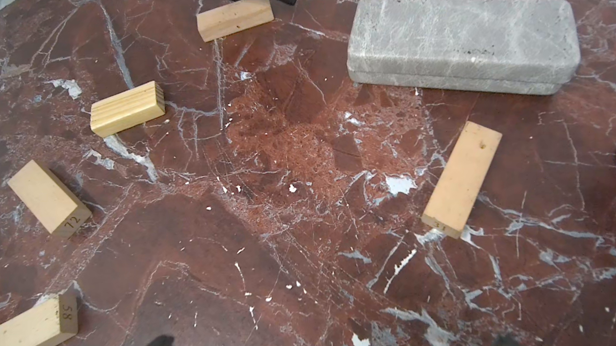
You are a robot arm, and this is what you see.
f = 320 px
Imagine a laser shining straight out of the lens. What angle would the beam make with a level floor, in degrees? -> 60
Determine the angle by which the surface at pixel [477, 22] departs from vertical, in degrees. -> 88
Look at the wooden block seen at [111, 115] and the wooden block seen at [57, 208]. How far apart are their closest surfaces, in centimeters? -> 4.4
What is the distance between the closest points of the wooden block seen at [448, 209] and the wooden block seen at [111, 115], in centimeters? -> 23.5
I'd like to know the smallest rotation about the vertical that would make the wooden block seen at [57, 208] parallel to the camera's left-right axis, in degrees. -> 37
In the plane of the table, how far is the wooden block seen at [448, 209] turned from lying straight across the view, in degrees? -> 56
